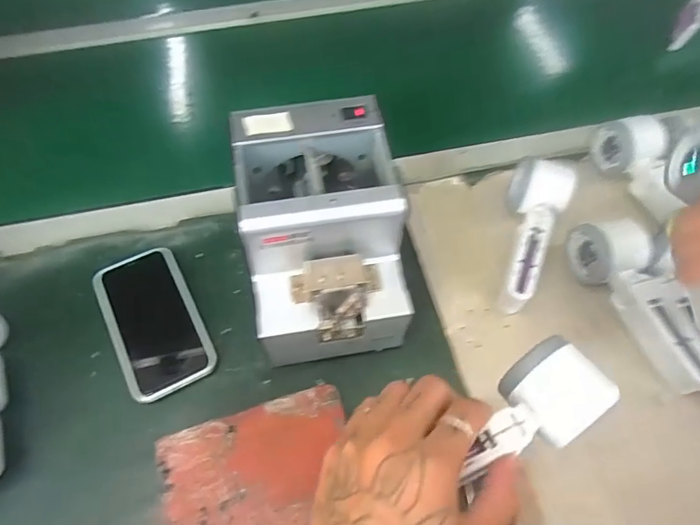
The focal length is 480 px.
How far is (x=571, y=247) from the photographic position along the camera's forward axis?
496mm

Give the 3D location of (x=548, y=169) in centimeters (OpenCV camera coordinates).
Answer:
(20.1, -9.4, 50.1)

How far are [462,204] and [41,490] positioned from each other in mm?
477

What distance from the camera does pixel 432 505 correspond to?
23.8cm

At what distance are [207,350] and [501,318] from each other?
0.279 meters

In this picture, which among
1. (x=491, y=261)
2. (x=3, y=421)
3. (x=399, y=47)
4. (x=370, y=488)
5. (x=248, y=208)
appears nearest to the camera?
(x=370, y=488)

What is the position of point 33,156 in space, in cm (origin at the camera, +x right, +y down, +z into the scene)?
(-48.9, -16.3, 73.1)

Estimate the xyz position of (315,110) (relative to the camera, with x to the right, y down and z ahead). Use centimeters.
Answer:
(-2.9, -12.6, 40.1)

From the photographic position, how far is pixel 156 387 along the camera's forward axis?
0.421 meters

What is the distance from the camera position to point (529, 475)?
39.7 cm

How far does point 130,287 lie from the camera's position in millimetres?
466

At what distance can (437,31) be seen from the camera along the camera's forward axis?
714 millimetres

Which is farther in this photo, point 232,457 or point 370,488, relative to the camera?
point 232,457

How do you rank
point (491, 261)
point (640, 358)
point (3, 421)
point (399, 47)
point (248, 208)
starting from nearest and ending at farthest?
point (248, 208) → point (3, 421) → point (640, 358) → point (491, 261) → point (399, 47)

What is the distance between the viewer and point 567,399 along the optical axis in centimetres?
31.6

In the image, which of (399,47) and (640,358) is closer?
(640,358)

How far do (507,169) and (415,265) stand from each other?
16.0 cm

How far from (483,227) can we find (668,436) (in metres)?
0.249

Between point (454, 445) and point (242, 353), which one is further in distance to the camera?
point (242, 353)

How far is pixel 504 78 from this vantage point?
2.494 ft

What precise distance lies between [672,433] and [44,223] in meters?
0.637

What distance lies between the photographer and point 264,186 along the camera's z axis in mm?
437

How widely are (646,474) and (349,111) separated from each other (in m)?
0.383
